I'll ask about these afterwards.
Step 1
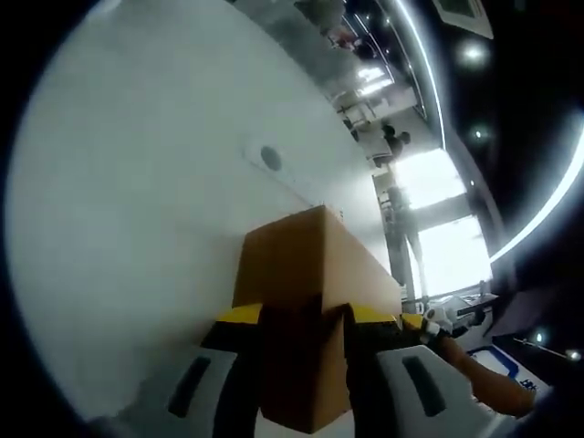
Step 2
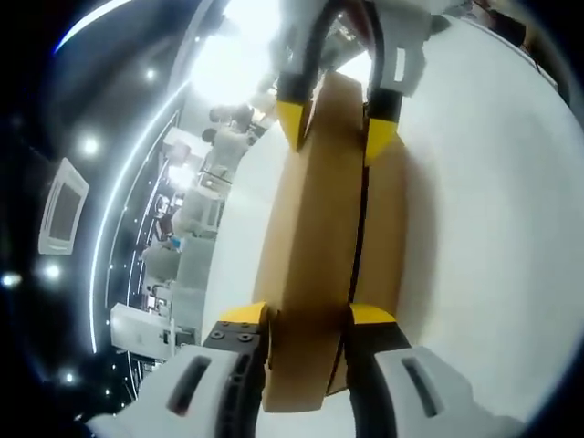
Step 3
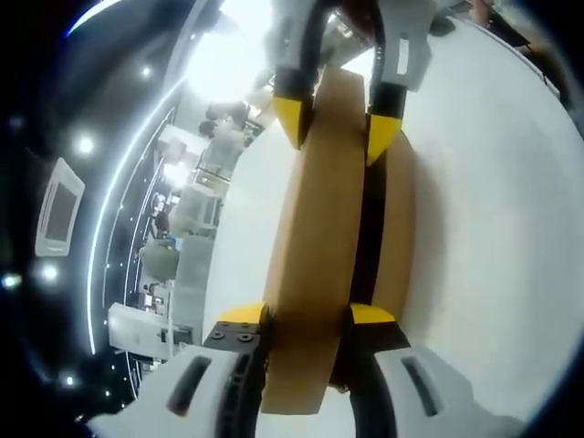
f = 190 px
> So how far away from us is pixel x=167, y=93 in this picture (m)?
Pixel x=167, y=93 appears at a camera distance of 3.09 m.
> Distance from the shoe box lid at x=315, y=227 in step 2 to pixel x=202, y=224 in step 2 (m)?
Straight-line distance, pixel x=202, y=224 in step 2 to the shoe box lid at x=315, y=227 in step 2: 2.40 m.
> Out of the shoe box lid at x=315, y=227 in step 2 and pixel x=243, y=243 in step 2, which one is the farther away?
Of the two, the shoe box lid at x=315, y=227 in step 2 and pixel x=243, y=243 in step 2, the farther is pixel x=243, y=243 in step 2.
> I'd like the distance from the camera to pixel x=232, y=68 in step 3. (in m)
The photo places pixel x=232, y=68 in step 3 at a depth of 3.22 m.
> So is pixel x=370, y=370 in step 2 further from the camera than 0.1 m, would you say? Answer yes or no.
no
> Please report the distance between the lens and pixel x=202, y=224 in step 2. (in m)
From where the picture was taken, pixel x=202, y=224 in step 2 is about 2.17 m away.
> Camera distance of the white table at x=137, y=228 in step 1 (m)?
The camera is separated from the white table at x=137, y=228 in step 1 by 0.11 m.
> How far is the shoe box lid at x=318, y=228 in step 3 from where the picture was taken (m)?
The shoe box lid at x=318, y=228 in step 3 appears at a camera distance of 0.11 m.
